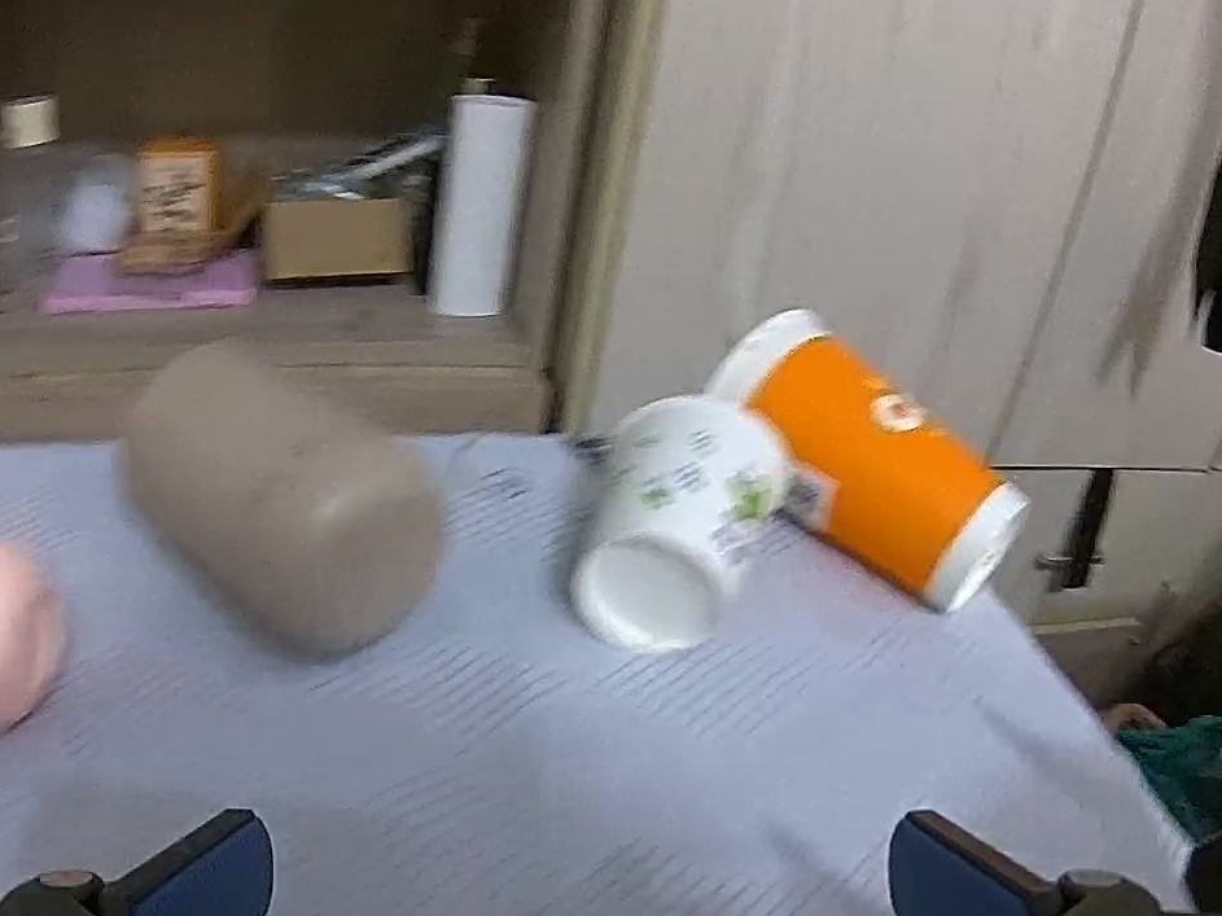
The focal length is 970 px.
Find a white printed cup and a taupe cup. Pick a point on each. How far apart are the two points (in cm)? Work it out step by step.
White printed cup: pixel (677, 540), depth ≈ 31.1 cm
Taupe cup: pixel (288, 502), depth ≈ 27.4 cm
Difference in the image plane ≈ 11.7 cm
Depth difference = 31.1 - 27.4 = 3.7 cm
Distance = √(difference in the image plane² + depth difference²) = √(11.7² + 3.7²) = 12.3 cm
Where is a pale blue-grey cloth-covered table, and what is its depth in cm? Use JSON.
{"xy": [430, 832], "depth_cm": 26.5}
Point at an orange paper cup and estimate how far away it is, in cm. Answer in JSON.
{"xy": [884, 456], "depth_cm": 37.5}
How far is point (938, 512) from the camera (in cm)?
36.5
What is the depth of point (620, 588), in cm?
33.0
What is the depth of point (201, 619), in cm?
31.4
